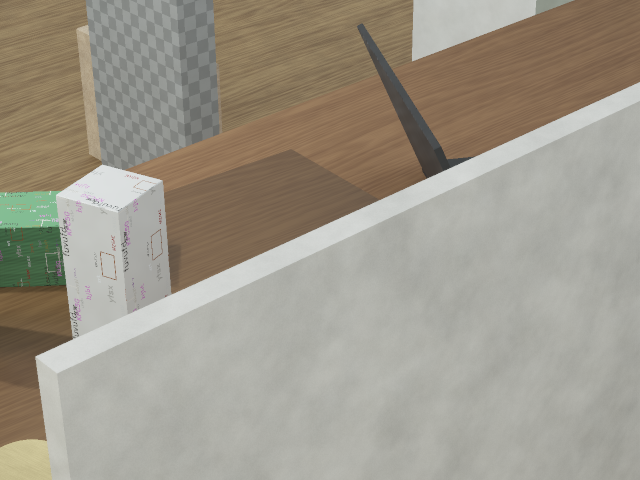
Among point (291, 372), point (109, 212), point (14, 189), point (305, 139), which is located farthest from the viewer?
point (14, 189)

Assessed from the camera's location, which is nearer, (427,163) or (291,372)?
(291,372)

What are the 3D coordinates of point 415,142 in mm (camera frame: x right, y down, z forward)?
(113, -115, 1587)

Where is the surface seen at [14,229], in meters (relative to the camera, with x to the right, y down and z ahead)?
(-0.330, -0.011, 1.453)

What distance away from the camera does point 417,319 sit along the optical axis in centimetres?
86.3

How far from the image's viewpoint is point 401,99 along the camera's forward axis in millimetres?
1446

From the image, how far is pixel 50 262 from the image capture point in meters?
1.476

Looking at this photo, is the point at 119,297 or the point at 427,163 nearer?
the point at 119,297

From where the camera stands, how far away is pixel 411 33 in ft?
13.534

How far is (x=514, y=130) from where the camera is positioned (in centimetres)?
183.5

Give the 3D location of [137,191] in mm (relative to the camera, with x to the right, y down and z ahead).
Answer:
(-166, -44, 1222)

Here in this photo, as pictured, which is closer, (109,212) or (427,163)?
(109,212)

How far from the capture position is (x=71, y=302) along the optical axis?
4.179ft

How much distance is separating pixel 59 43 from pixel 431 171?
8.974 ft

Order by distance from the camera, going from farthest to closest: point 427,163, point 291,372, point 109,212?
point 427,163
point 109,212
point 291,372

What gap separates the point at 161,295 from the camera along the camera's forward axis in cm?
128.8

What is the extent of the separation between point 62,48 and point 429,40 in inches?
65.46

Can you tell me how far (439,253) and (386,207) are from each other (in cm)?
5.8

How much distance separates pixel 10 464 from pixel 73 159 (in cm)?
239.5

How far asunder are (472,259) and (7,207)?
29.87 inches

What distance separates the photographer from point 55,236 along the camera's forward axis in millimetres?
1460

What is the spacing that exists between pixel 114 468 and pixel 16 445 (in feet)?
1.244

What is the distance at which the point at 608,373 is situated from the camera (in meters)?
1.070
